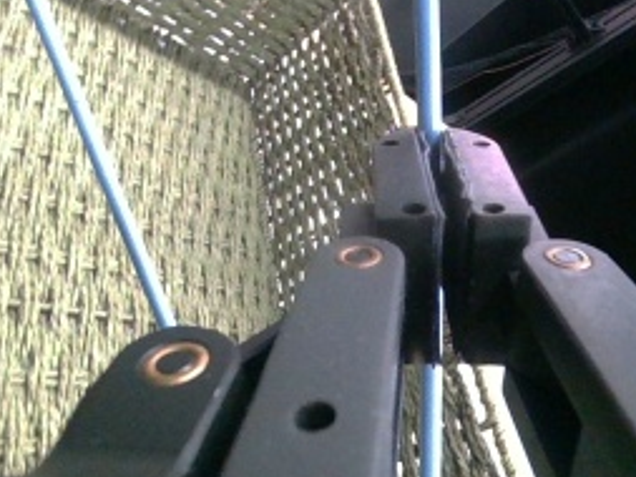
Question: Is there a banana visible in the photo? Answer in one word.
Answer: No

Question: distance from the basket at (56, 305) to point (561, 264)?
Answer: ~0.203 meters

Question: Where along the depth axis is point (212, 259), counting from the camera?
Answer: ~0.292 meters

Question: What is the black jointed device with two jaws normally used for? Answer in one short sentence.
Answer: It is used for grasping and holding objects.

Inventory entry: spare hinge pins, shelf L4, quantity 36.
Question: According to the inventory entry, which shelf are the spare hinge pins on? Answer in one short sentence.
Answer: The spare hinge pins are on shelf L4.

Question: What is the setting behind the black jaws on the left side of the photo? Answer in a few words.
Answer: The inside of a woven basket

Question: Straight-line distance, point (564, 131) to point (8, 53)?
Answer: ~1.442 meters

